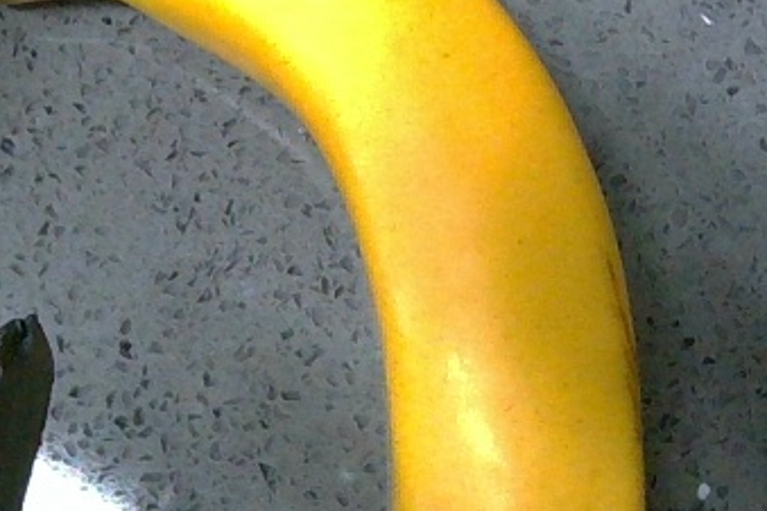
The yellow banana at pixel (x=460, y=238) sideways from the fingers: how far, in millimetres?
I'd say 11 mm right.
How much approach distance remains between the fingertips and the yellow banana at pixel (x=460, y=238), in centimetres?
Approximately 2.1 cm.
